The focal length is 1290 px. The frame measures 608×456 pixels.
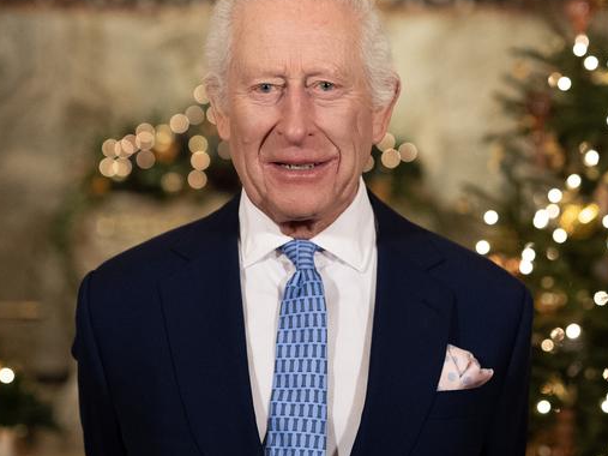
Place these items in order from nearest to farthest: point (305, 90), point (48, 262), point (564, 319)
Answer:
point (305, 90)
point (564, 319)
point (48, 262)

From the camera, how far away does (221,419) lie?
2020 mm

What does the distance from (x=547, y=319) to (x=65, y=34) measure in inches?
205

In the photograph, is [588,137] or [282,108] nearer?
[282,108]

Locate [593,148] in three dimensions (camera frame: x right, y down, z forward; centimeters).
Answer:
(97, -27, 437)

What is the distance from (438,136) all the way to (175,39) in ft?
6.15

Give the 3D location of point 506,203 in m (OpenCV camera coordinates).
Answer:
(0.71, -0.09, 4.54)

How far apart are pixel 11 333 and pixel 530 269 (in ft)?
16.3

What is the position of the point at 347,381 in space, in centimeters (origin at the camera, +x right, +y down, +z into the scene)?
(7, 25, 210)

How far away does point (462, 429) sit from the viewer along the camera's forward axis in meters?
2.07

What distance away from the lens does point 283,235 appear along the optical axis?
7.07ft

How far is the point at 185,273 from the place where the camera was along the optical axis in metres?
2.17

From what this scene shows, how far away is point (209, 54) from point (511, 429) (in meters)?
0.83

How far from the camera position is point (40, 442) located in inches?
312

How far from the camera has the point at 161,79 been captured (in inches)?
342

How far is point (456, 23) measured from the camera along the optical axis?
8.54 m

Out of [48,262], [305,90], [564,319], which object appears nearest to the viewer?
[305,90]

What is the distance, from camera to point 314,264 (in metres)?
2.14

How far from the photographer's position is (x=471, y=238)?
322 inches

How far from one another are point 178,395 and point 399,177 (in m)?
6.16

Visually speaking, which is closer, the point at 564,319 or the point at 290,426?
the point at 290,426

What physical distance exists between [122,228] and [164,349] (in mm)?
5982

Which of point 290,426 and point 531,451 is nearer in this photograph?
point 290,426
